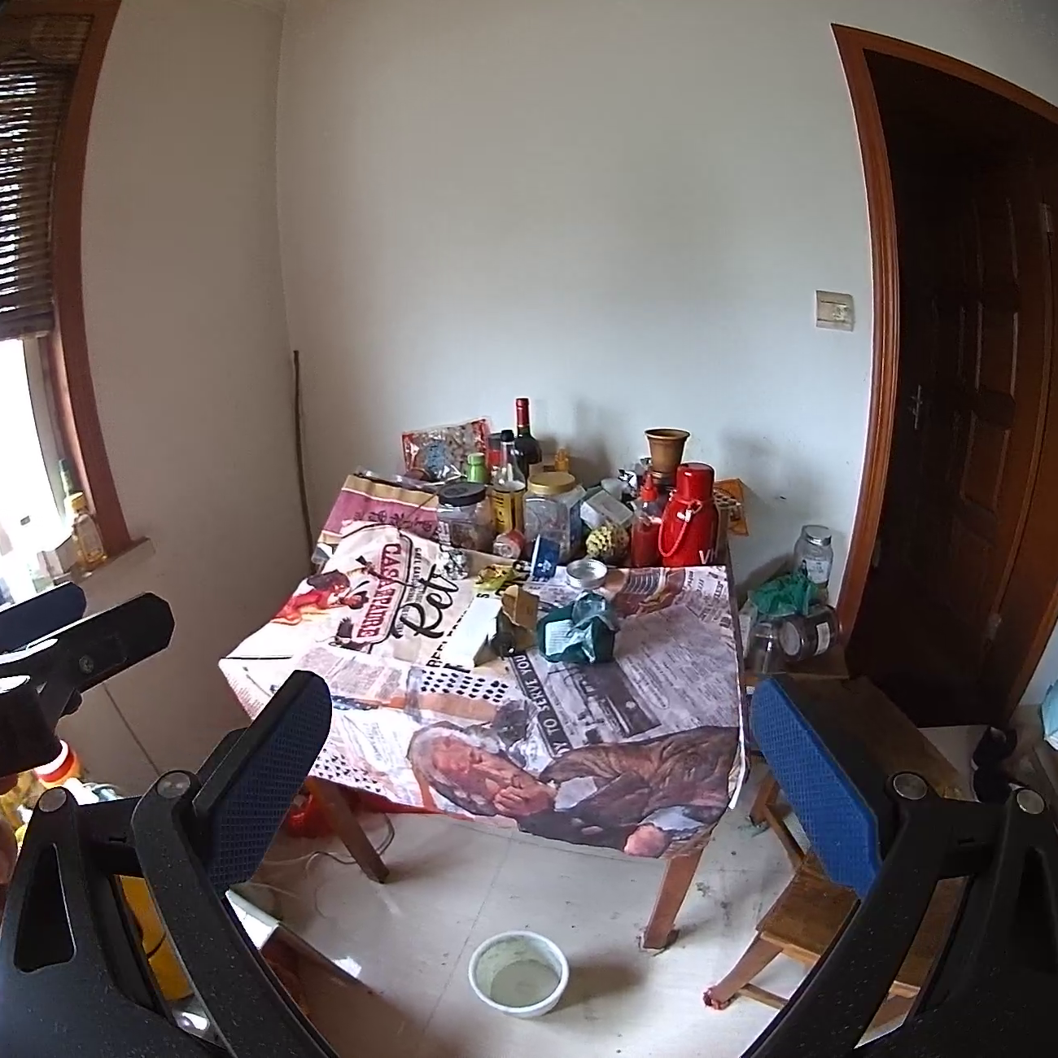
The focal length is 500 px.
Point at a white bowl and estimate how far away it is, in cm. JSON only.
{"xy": [518, 971], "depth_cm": 76.7}
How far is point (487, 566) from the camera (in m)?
0.917
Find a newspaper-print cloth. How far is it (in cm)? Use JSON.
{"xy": [626, 754], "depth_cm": 51.0}
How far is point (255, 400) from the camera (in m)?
1.189
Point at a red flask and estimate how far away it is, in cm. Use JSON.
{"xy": [689, 523], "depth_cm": 80.2}
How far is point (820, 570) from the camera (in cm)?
103.6
